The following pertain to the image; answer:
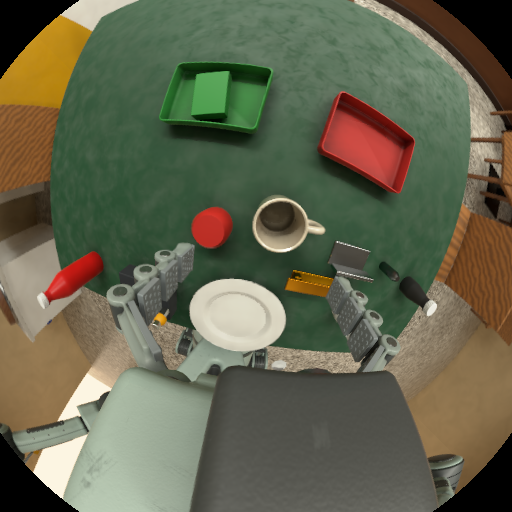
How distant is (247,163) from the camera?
30.3cm

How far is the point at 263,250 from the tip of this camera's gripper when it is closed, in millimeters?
219

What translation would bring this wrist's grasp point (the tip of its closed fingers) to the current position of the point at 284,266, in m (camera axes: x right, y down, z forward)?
(0.051, 0.008, 0.228)

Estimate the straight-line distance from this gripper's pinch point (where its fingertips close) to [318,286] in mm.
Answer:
229

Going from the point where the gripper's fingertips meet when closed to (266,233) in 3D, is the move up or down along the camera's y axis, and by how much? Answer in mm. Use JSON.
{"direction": "up", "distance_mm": 52}

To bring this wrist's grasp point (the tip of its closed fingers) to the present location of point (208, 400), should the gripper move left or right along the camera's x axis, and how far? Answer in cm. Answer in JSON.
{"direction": "left", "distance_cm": 1.7}

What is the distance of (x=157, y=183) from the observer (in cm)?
32.1

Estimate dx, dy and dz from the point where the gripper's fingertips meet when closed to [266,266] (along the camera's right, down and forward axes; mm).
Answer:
(15, 8, 230)

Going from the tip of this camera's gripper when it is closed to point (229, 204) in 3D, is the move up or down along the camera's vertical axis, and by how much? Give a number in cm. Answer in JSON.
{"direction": "up", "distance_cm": 10.8}

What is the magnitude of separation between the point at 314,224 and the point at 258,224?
9.4 cm

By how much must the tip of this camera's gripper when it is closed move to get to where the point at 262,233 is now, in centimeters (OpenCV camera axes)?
(0.4, -4.9, 14.5)

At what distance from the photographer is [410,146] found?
0.236 m

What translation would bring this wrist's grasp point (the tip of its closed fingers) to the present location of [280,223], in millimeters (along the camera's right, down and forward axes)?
(38, -73, 188)

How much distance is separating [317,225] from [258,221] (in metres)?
0.097

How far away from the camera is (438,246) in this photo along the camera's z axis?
0.334 m

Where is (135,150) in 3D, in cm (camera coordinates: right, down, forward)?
(-25.2, -22.1, 29.2)

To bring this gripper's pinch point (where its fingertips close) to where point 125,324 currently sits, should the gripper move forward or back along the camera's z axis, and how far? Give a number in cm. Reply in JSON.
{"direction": "back", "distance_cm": 8.5}

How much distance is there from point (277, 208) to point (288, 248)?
0.327 ft

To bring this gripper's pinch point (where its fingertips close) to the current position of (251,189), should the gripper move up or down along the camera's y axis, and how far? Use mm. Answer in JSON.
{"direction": "up", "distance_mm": 133}

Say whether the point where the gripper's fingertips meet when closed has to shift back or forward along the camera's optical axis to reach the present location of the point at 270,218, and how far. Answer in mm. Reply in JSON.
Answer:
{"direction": "forward", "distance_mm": 186}
